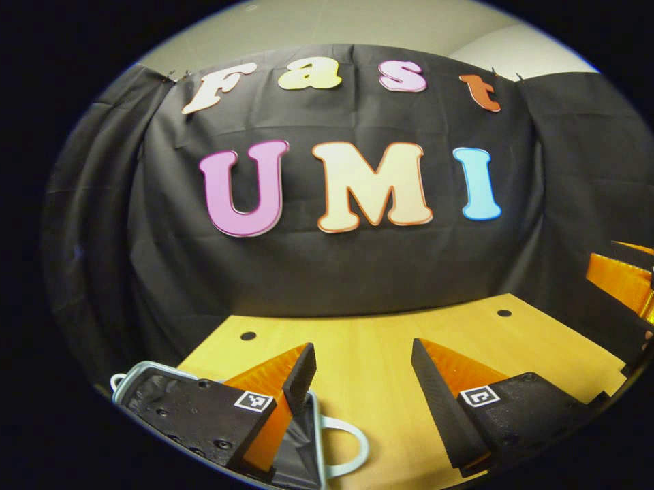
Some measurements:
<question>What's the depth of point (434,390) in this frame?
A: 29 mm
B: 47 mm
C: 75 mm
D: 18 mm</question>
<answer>C</answer>
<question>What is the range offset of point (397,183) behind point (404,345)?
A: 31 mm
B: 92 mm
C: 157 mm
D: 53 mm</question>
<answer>B</answer>
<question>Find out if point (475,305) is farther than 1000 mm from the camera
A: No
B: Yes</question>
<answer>A</answer>
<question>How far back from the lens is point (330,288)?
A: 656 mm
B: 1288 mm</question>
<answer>A</answer>
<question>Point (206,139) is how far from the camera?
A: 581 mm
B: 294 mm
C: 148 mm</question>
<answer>A</answer>
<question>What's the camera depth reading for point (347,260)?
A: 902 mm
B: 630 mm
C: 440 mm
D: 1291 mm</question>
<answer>B</answer>
